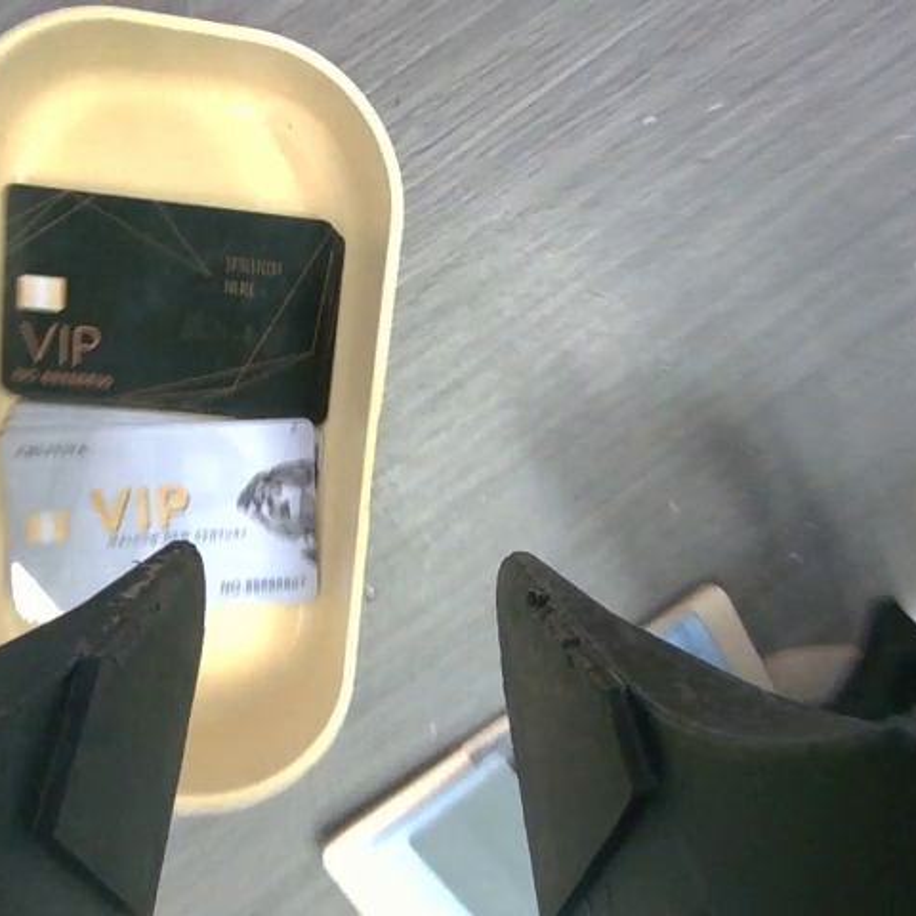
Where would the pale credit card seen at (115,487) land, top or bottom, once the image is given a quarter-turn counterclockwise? bottom
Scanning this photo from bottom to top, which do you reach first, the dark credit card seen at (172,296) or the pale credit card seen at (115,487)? the pale credit card
